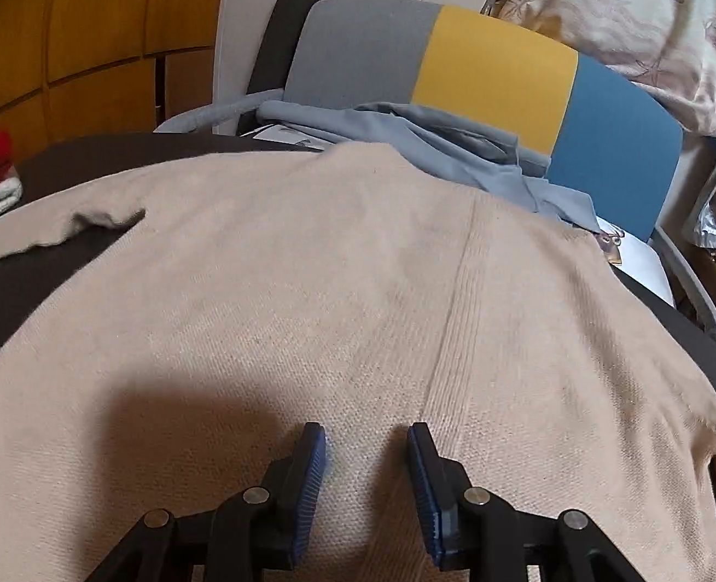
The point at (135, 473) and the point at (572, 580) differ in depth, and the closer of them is the point at (572, 580).
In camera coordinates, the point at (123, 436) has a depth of 4 inches.
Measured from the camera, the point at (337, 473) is 4 inches away.
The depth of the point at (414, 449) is 4 inches.
